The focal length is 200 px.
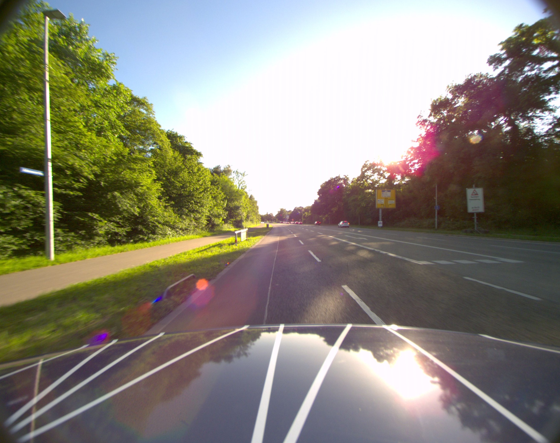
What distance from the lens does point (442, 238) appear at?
16.1 meters

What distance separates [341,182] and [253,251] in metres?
66.7

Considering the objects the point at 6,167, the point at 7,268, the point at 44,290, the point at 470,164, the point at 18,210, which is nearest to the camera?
the point at 44,290

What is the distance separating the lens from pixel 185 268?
278 inches

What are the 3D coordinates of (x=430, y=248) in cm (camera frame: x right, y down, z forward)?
(827, 147, 1082)

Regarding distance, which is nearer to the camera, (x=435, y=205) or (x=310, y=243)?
(x=310, y=243)

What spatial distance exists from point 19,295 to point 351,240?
16201mm

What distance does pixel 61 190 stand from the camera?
996 cm

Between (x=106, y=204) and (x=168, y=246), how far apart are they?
4.03 m

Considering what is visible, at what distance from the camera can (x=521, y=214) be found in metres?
17.6

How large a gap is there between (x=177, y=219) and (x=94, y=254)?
6.33 metres

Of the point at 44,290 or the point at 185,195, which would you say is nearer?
the point at 44,290

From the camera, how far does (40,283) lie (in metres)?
5.43

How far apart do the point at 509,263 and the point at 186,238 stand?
18.5 metres

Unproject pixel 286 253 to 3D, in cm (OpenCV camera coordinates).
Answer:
(33, 172, 1057)

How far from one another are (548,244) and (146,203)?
23.8m

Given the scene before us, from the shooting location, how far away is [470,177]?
21.2 metres

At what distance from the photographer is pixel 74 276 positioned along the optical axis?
6.10 meters

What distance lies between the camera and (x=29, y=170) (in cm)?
779

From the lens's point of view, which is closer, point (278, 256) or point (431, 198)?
point (278, 256)

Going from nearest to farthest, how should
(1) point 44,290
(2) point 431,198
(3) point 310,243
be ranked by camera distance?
(1) point 44,290 → (3) point 310,243 → (2) point 431,198

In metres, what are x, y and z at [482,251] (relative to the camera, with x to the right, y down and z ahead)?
(9.79, 1.45, 9.52)

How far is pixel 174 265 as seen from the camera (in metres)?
7.68
